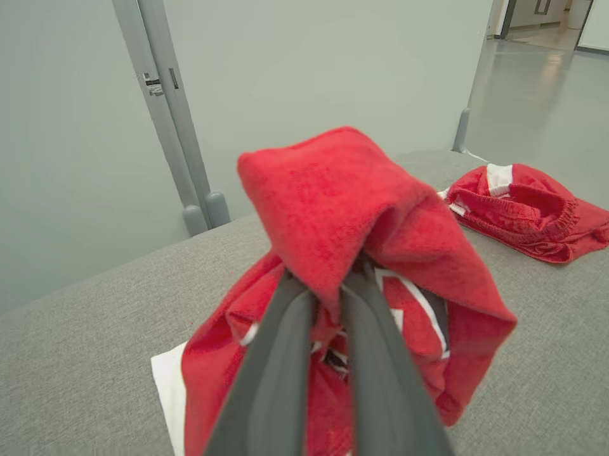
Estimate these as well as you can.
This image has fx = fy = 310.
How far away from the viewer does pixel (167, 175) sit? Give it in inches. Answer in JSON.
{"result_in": 23.2}
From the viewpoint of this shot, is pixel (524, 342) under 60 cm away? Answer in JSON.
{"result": true}
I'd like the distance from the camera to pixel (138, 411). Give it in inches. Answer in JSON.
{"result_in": 8.4}
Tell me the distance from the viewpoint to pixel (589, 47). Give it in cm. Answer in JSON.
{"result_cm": 280.0}
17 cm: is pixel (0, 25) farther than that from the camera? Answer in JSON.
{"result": true}
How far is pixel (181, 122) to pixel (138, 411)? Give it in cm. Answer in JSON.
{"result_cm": 49.1}
